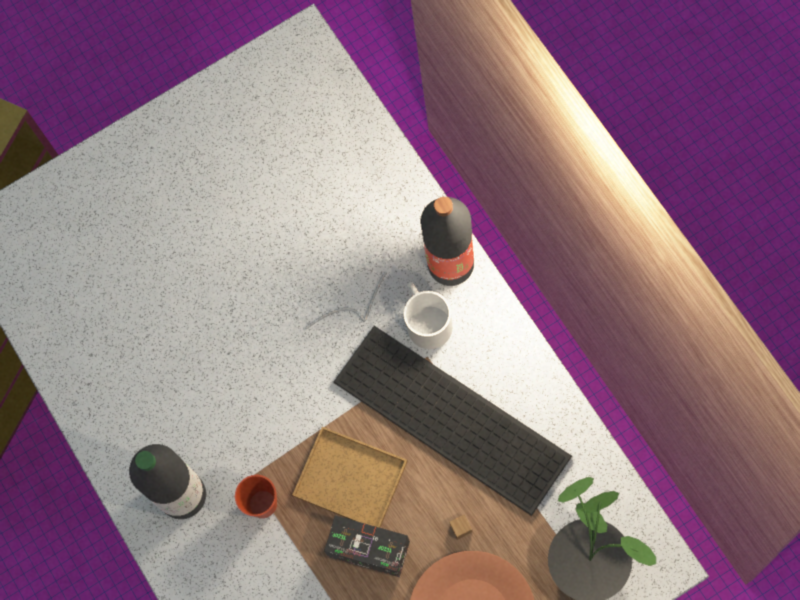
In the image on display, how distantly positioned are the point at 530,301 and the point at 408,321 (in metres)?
1.038

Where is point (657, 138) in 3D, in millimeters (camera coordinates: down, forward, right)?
(-403, 4109, 643)

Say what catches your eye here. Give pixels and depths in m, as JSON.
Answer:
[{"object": "keyboard", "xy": [453, 420], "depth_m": 2.958}, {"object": "bottle", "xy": [448, 240], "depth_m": 2.824}]

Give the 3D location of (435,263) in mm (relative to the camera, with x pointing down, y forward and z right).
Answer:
(-65, 2948, 64)

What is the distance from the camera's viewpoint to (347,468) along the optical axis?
9.709 ft

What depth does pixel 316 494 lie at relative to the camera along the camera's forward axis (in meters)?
2.949

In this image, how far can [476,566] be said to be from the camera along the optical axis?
2881 millimetres

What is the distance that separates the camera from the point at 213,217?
3127 mm

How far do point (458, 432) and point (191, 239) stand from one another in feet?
2.077

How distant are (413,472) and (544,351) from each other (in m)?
0.326

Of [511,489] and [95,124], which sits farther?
[95,124]

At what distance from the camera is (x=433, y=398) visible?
297.2 cm

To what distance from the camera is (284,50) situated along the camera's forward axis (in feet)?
10.565

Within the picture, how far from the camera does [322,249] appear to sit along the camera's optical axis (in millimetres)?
3092

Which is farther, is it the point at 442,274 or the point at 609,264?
the point at 609,264

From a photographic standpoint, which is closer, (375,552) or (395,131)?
(375,552)

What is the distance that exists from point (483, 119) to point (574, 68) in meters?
0.752

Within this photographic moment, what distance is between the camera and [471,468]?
2.932m
